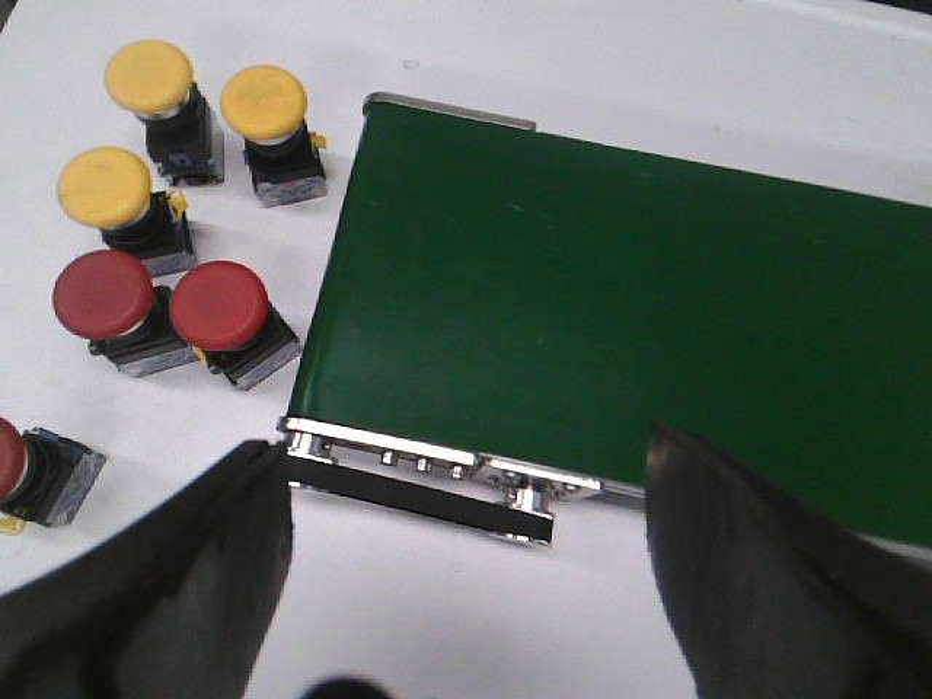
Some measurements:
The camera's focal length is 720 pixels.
What's the depth of the red mushroom-capped button located at 10,440 in this frame in cm?
Answer:
27.1 centimeters
What's the depth of the yellow mushroom-capped button located at 264,101 in this frame in cm?
Answer:
32.2 centimeters
how do i move the hand so it points straight at the yellow mushroom-capped button located at 264,101, left/right and up/down
[cm]
Answer:
8.7 centimeters left, 5.0 centimeters up
What's the sideways correction so the jaws line up with the red mushroom-capped button located at 10,440 in cm?
Answer:
16.8 centimeters left
